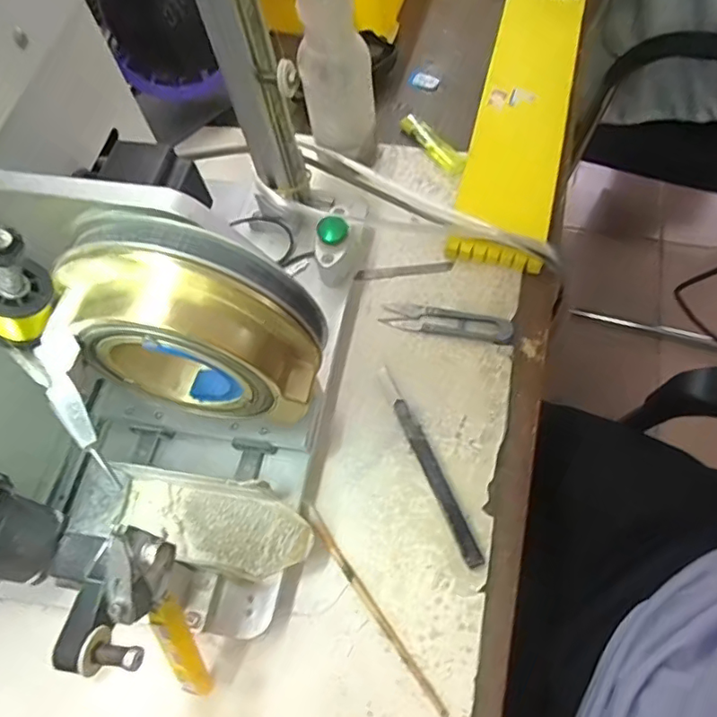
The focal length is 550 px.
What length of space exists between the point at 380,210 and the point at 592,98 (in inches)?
20.65

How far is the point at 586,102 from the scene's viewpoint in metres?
0.806

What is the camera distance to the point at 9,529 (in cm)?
29.0

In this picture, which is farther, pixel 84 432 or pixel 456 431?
pixel 456 431

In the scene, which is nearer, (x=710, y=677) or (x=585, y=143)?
(x=710, y=677)

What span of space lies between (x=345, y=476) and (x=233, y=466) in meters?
0.076

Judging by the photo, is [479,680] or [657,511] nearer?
[479,680]

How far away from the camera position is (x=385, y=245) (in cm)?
47.5

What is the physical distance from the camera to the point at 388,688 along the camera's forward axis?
0.314 meters

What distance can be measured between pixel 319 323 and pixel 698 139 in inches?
32.45

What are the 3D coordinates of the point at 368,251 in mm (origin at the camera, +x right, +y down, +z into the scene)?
(10, -87, 474)

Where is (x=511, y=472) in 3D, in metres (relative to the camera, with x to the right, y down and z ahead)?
(0.107, 0.080, 0.370)

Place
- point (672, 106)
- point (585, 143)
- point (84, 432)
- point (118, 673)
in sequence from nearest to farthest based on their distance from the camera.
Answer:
point (84, 432), point (118, 673), point (672, 106), point (585, 143)

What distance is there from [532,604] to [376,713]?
16.6cm

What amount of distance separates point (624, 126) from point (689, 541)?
65.9 centimetres

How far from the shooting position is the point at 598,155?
0.858 metres

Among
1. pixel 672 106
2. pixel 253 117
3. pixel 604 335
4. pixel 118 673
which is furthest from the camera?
pixel 604 335

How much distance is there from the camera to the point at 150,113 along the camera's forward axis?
21.04 inches

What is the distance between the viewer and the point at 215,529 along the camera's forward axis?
1.146 ft

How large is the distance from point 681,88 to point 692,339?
21.40 inches

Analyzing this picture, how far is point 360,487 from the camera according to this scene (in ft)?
1.236

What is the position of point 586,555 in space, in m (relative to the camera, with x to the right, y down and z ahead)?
(0.180, 0.157, 0.411)

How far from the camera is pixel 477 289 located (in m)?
0.445
